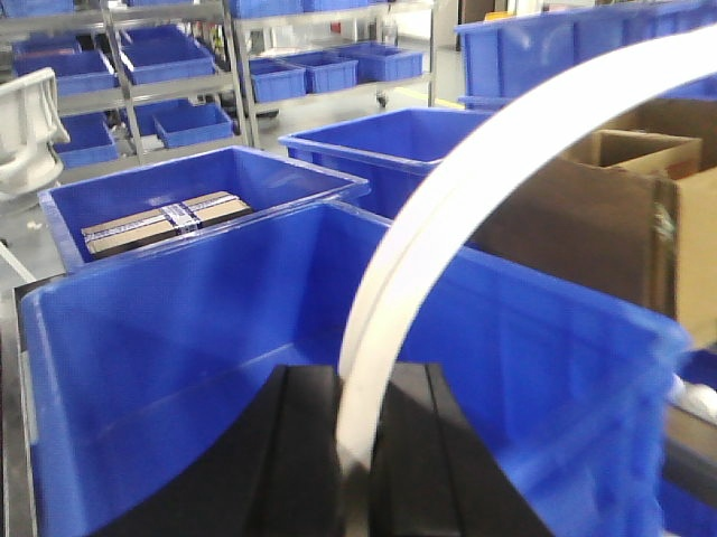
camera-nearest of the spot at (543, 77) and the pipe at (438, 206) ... the pipe at (438, 206)
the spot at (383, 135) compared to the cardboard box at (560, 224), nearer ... the cardboard box at (560, 224)
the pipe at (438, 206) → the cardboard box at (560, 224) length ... 56.8cm
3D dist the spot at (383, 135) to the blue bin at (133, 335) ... 82.2cm
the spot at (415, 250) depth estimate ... 10.0cm
